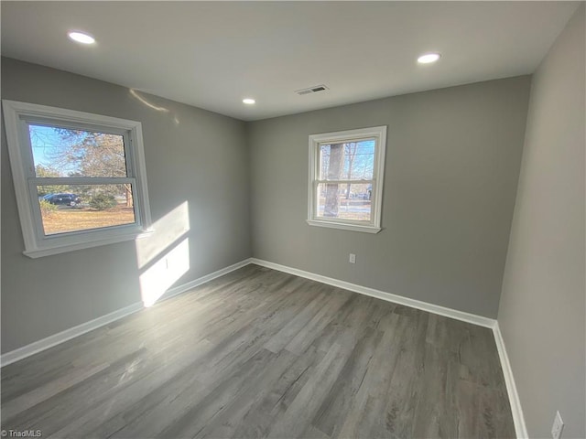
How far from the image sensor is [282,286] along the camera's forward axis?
134 inches

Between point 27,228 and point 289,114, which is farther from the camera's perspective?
point 289,114

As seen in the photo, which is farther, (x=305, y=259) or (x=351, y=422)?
(x=305, y=259)

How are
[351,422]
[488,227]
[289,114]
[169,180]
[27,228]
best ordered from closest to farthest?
[351,422], [27,228], [488,227], [169,180], [289,114]

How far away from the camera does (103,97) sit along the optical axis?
2.31 metres

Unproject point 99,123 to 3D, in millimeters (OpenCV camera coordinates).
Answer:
(-1879, -928, 2322)

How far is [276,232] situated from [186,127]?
1978 mm

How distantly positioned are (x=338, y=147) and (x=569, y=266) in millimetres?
2492

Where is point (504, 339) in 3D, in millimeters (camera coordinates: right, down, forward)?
(1823, 1036, 2059)

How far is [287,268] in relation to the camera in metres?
3.91

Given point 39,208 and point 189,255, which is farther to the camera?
point 189,255

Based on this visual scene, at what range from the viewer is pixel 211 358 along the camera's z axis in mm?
2021

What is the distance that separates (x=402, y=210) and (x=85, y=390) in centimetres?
323

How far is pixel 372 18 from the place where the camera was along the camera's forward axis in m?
1.38

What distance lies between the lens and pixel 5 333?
1.91 m

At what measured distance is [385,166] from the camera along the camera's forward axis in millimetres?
2812

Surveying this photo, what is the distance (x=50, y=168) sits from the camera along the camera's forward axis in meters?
2.10

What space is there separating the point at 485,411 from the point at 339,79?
276cm

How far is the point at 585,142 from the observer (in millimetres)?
1105

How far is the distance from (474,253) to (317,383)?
6.52 feet

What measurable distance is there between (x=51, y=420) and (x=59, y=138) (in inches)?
85.5

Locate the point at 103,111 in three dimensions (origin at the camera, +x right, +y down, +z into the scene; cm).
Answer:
(-184, -105, 232)

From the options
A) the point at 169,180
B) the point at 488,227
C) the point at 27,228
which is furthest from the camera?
the point at 169,180
